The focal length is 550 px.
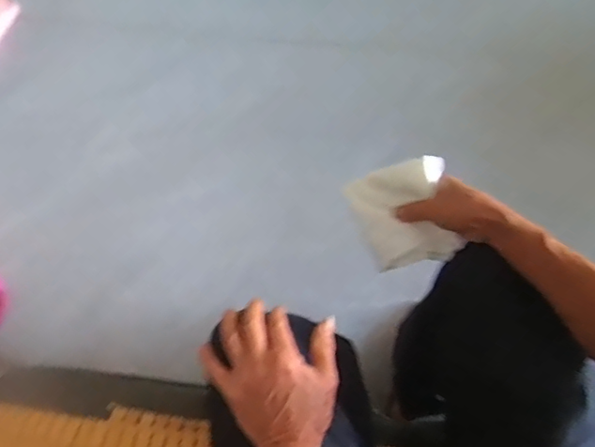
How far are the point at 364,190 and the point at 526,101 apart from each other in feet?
2.505

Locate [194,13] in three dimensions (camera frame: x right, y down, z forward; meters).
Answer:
(-0.283, -0.578, 1.514)

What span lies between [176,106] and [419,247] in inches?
27.85

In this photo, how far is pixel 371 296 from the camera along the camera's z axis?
1.075 m

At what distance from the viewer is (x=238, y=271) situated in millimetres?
1080

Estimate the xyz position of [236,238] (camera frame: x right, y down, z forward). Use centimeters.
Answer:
(-12.0, 3.1, 109.1)

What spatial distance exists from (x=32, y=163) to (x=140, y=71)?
0.290 metres

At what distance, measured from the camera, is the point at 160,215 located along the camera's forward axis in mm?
1056

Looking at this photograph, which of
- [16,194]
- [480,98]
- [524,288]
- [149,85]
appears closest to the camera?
[524,288]

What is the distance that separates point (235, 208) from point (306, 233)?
15.5 centimetres

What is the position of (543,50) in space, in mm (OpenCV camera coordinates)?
(482, -339, 1076)

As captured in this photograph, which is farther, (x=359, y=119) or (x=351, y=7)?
(x=359, y=119)

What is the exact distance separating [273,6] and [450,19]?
48.8cm

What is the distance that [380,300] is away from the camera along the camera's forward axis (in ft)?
3.506

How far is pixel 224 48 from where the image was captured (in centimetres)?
155.3

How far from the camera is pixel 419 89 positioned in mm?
1362

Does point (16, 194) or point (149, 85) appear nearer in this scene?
point (16, 194)

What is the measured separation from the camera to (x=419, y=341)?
2.399 ft

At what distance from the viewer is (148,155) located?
1091mm

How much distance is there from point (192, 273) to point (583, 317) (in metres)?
0.742

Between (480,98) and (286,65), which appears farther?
(286,65)

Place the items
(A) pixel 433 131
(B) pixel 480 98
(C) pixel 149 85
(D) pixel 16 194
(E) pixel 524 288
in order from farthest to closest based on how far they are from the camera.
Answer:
(A) pixel 433 131 > (B) pixel 480 98 > (C) pixel 149 85 > (D) pixel 16 194 > (E) pixel 524 288

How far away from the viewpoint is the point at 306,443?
49.7 cm
